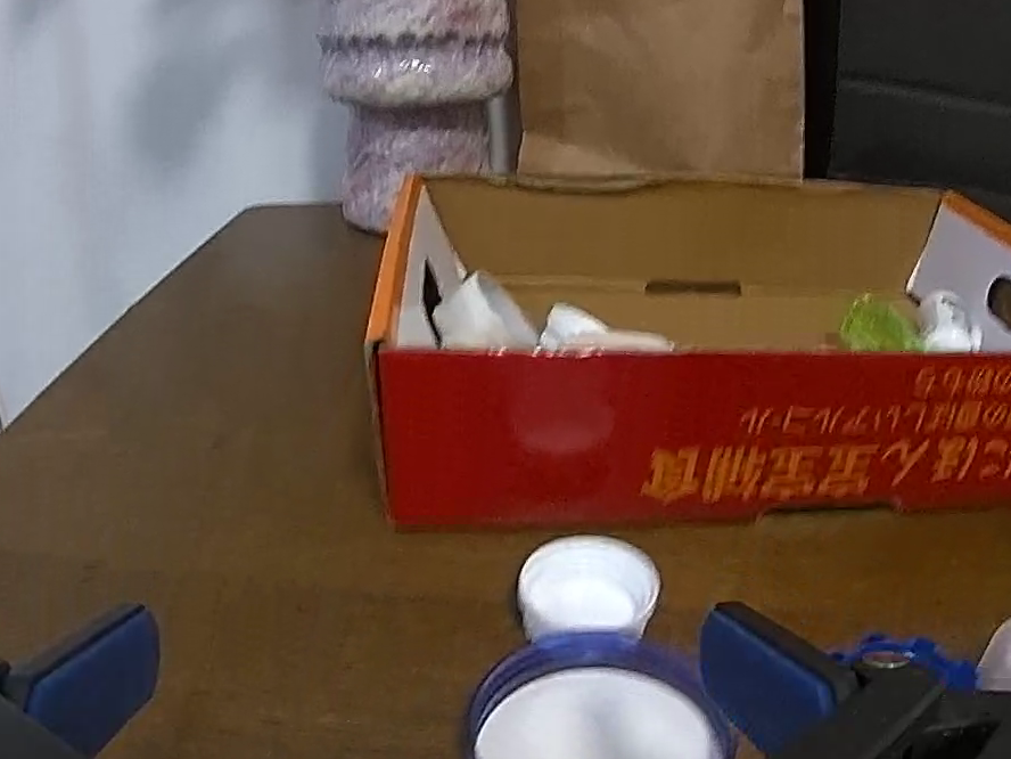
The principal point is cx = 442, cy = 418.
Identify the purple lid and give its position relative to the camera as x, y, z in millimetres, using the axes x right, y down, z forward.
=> (43, 90, 202)
